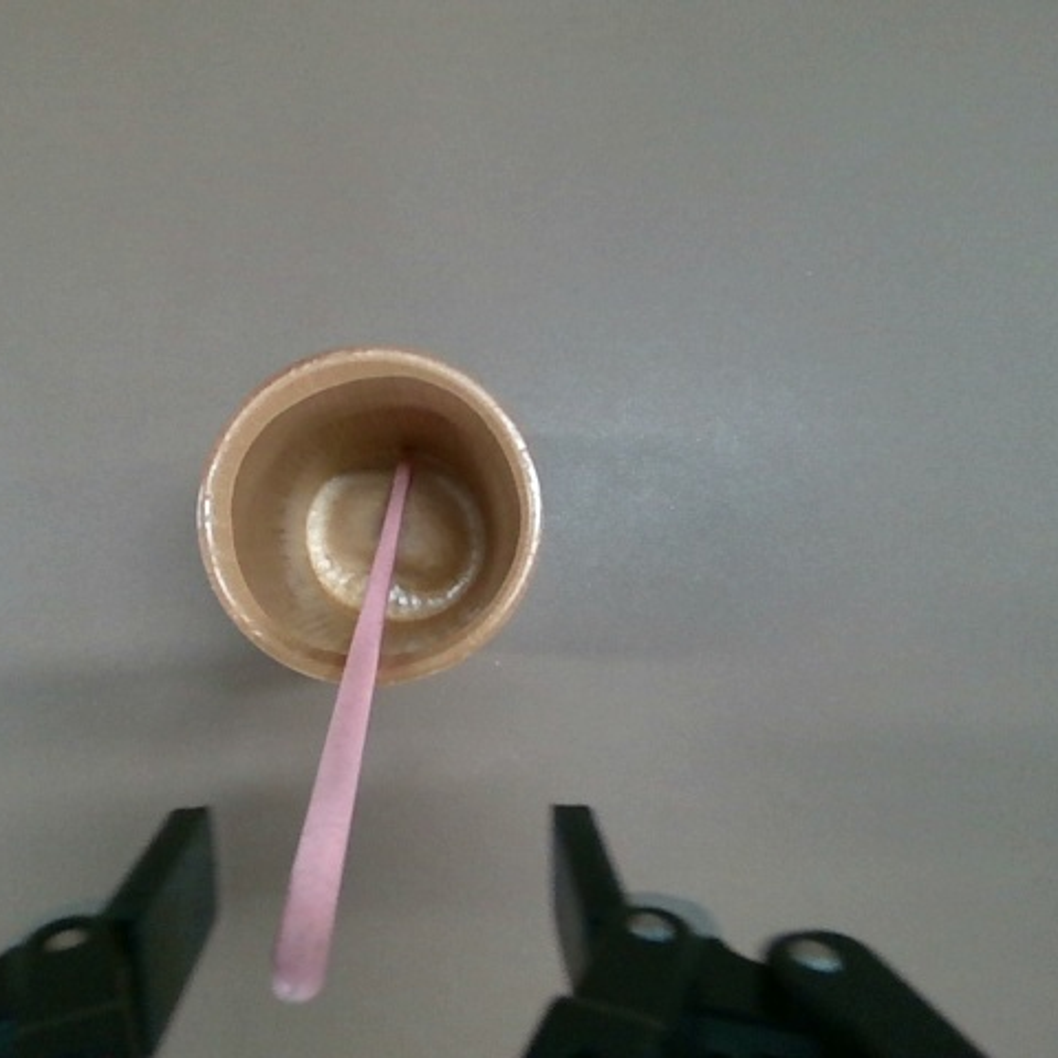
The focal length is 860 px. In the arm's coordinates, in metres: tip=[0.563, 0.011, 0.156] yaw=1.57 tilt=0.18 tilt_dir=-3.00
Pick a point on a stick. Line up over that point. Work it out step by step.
Stick: pixel (344, 737)
Where the gripper would land: (380, 843)
Offset right in the image ≈ -0.005 m
Offset up in the image ≈ 0.023 m
Image right, in the arm's axes = (cos(yaw), sin(yaw)) = (cos(1.57), sin(1.57)) = (0.001, 1.000)
Image up, in the arm's axes = (-sin(yaw), cos(yaw)) = (-1.000, 0.001)
Move = offset right · image right + offset up · image up = -0.005 · (0.001, 1.000) + 0.023 · (-1.000, 0.001) = (-0.023, -0.005) m
Target = tip + move = (0.563, 0.011) + (-0.023, -0.005) = (0.540, 0.006) m
Length of the move = √((-0.023)² + (-0.005)²) = 0.024 m
Lined up before moving (within 0.02 m)? 0.024 ≥ 0.02, so no
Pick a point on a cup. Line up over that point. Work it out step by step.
Cup: pixel (508, 578)
Where the gripper would land: (380, 843)
Offset right in the image ≈ 0.028 m
Offset up in the image ≈ 0.051 m
Image right, in the arm's axes = (cos(yaw), sin(yaw)) = (cos(1.57), sin(1.57)) = (0.001, 1.000)
Image up, in the arm's axes = (-sin(yaw), cos(yaw)) = (-1.000, 0.001)
Move = offset right · image right + offset up · image up = 0.028 · (0.001, 1.000) + 0.051 · (-1.000, 0.001) = (-0.051, 0.028) m
Target = tip + move = (0.563, 0.011) + (-0.051, 0.028) = (0.512, 0.039) m
Length of the move = √((-0.051)² + 0.028²) = 0.058 m
Lined up before moving (within 0.02 m)? 0.058 ≥ 0.02, so no
